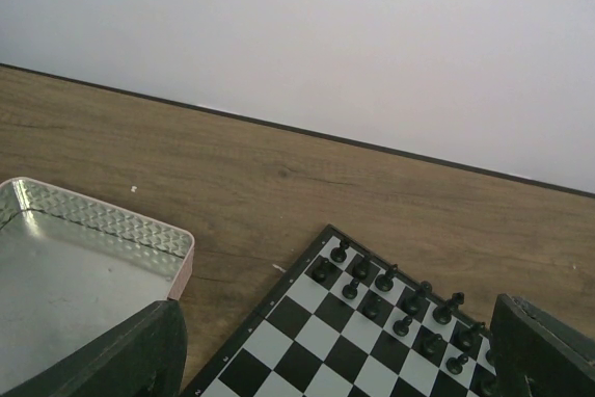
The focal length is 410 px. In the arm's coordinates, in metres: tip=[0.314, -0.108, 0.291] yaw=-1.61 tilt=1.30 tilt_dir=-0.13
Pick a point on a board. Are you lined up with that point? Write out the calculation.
Board: pixel (307, 359)
Spot straight below the gripper: below the image
Error right in the image ≈ 0.055 m
Error up in the image ≈ 0.111 m
Image right, in the arm's axes = (cos(yaw), sin(yaw)) = (cos(-1.61), sin(-1.61)) = (-0.039, -0.999)
Image up, in the arm's axes = (-sin(yaw), cos(yaw)) = (0.999, -0.039)
Move = error right · image right + error up · image up = 0.055 · (-0.039, -0.999) + 0.111 · (0.999, -0.039) = (0.109, -0.059) m
Goal = tip + move = (0.314, -0.108) + (0.109, -0.059) = (0.423, -0.167) m
Length of the move = √(0.109² + (-0.059)²) = 0.124 m
Lined up (within 0.02 m)? 0.124 ≥ 0.02, so no
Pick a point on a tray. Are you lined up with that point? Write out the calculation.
Tray: pixel (84, 262)
Spot straight below the gripper: below the image
Error right in the image ≈ -0.155 m
Error up in the image ≈ 0.175 m
Image right, in the arm's axes = (cos(yaw), sin(yaw)) = (cos(-1.61), sin(-1.61)) = (-0.039, -0.999)
Image up, in the arm's axes = (-sin(yaw), cos(yaw)) = (0.999, -0.039)
Move = error right · image right + error up · image up = -0.155 · (-0.039, -0.999) + 0.175 · (0.999, -0.039) = (0.181, 0.148) m
Goal = tip + move = (0.314, -0.108) + (0.181, 0.148) = (0.495, 0.040) m
Length of the move = √(0.181² + 0.148²) = 0.234 m
Lined up (within 0.02 m)? 0.234 ≥ 0.02, so no
